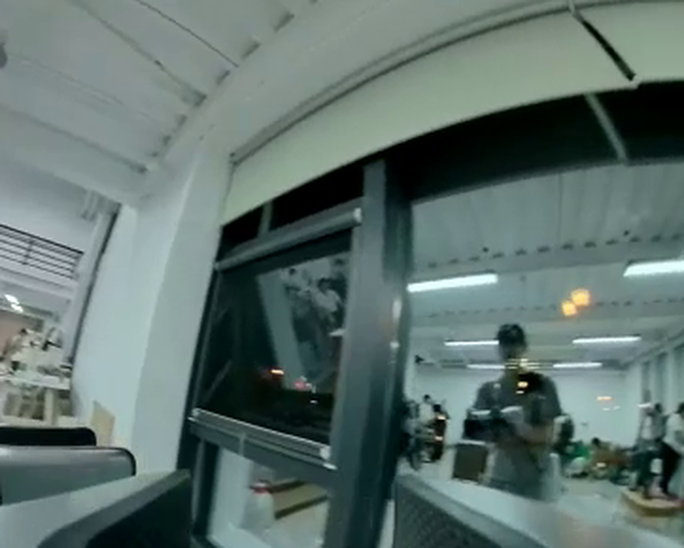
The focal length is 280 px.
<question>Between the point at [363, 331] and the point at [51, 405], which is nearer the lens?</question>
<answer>The point at [363, 331]</answer>
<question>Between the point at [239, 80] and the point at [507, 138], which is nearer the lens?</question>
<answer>The point at [507, 138]</answer>
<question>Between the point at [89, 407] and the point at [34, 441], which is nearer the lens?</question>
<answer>The point at [34, 441]</answer>
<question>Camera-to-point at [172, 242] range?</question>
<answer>1.22 meters</answer>
